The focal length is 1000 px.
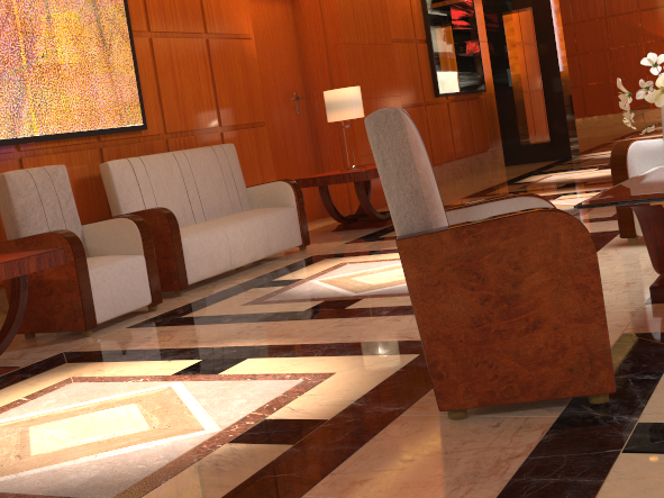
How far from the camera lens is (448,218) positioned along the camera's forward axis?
3.55 m

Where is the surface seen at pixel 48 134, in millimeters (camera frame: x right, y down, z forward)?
(-1863, -752, 6444)

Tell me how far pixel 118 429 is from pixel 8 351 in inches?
84.0

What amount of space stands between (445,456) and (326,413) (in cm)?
66

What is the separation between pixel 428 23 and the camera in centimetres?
1278

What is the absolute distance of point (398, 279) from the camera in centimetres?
587

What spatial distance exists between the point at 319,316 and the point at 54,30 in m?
2.96

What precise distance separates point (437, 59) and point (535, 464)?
1084 centimetres

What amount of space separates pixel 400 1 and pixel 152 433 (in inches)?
379

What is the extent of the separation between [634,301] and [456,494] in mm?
2139

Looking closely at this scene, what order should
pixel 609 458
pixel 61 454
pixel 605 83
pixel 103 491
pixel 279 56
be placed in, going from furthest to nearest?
1. pixel 605 83
2. pixel 279 56
3. pixel 61 454
4. pixel 103 491
5. pixel 609 458

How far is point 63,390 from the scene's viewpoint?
4.23m

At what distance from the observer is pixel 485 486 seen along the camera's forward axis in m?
2.51

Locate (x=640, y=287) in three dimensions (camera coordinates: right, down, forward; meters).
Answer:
(1.41, 0.17, 4.63)

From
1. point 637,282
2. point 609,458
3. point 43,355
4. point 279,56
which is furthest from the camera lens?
point 279,56

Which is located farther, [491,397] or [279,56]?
[279,56]

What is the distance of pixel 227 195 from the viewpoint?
7712 mm

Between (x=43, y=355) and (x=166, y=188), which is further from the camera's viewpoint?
(x=166, y=188)

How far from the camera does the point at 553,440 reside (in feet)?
9.10

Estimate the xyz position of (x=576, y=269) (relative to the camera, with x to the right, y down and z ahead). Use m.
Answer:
(0.71, 0.06, 2.92)

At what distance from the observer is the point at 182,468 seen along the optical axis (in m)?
2.98

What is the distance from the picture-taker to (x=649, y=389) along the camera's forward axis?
3.10 metres

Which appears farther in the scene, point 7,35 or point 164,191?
point 164,191
